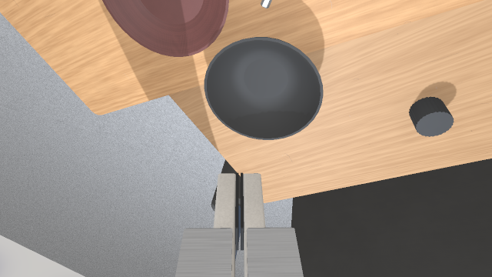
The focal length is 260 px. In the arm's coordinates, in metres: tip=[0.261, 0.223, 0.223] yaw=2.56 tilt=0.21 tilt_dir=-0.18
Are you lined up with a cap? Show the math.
Cap: pixel (430, 116)
Going straight down, the gripper lands at: (274, 41)
Error right in the image ≈ 0.188 m
Error up in the image ≈ -0.074 m
Image right, in the arm's axes = (cos(yaw), sin(yaw)) = (cos(2.56), sin(2.56)) = (-0.836, 0.549)
Image up, in the arm's axes = (-sin(yaw), cos(yaw)) = (-0.549, -0.836)
Move = error right × image right + error up × image up = 0.188 × (-0.836, 0.549) + (-0.074) × (-0.549, -0.836) = (-0.117, 0.165) m
New position = tip + move = (0.261, 0.223) + (-0.117, 0.165) = (0.144, 0.388) m
Distance to move = √((-0.117)² + 0.165²) = 0.202 m
Lined up (within 0.02 m)? 0.202 ≥ 0.02, so no
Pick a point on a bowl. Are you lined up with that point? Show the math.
Bowl: pixel (264, 88)
Going straight down, the gripper lands at: (274, 41)
Error right in the image ≈ -0.010 m
Error up in the image ≈ -0.080 m
Image right, in the arm's axes = (cos(yaw), sin(yaw)) = (cos(2.56), sin(2.56)) = (-0.836, 0.549)
Image up, in the arm's axes = (-sin(yaw), cos(yaw)) = (-0.549, -0.836)
Move = error right × image right + error up × image up = -0.010 × (-0.836, 0.549) + (-0.080) × (-0.549, -0.836) = (0.052, 0.061) m
New position = tip + move = (0.261, 0.223) + (0.052, 0.061) = (0.313, 0.284) m
Distance to move = √(0.052² + 0.061²) = 0.080 m
Lined up (within 0.02 m)? 0.080 ≥ 0.02, so no
